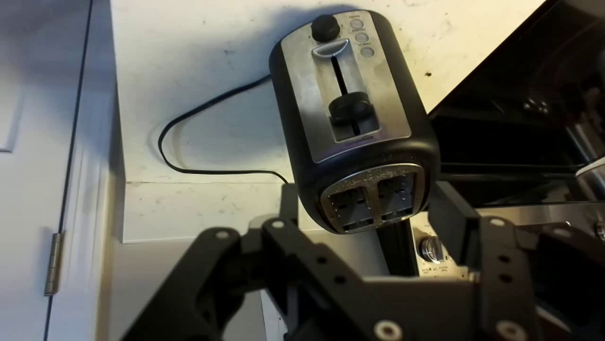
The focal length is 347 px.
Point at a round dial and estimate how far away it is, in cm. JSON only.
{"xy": [325, 28], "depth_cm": 33.5}
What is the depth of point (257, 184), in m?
0.711
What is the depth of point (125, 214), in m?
0.593
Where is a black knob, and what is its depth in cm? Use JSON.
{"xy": [351, 108], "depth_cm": 30.1}
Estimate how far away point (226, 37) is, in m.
0.388
